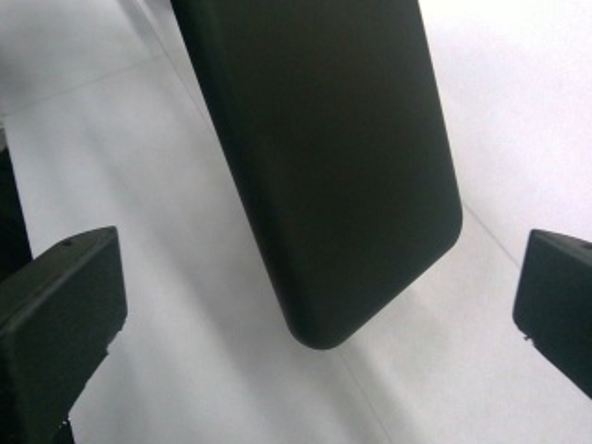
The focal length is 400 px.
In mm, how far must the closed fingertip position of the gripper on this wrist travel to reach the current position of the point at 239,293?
83

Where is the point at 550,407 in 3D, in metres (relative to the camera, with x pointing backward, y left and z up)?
(-0.161, -0.100, -0.073)

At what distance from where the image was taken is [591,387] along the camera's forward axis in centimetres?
7.5

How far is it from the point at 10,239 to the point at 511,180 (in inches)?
11.49

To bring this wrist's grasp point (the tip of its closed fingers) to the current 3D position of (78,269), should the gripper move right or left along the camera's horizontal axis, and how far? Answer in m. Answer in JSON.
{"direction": "left", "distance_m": 0.044}

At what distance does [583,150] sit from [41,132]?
0.307 m

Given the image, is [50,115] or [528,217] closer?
[528,217]

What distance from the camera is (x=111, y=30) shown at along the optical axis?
275 mm

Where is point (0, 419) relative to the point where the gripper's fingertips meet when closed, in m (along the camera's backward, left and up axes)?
(0.059, 0.046, -0.021)

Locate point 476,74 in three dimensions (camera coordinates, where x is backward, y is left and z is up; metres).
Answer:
(-0.250, -0.111, 0.090)

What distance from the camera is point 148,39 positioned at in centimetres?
27.0

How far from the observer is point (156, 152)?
224 millimetres

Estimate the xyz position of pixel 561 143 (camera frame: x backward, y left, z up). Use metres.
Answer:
(-0.224, -0.145, 0.043)

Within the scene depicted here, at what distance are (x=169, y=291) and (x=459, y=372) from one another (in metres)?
0.131

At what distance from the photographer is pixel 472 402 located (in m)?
0.162

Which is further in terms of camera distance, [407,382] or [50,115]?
[50,115]

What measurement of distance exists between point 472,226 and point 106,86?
0.755 ft

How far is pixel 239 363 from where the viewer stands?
17.0 centimetres

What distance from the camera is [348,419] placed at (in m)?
0.160

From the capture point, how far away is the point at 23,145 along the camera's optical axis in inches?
8.93

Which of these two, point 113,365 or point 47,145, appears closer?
point 113,365

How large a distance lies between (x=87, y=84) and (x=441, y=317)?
9.69 inches

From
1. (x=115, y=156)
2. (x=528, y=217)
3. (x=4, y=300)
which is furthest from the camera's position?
(x=115, y=156)

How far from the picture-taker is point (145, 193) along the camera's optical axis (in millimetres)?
211

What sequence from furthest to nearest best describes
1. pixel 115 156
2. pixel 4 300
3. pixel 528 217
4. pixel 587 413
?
pixel 115 156 → pixel 528 217 → pixel 587 413 → pixel 4 300

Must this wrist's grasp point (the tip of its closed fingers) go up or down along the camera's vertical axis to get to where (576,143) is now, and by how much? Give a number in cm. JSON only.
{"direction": "up", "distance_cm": 5.0}

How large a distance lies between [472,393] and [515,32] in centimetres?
23.3
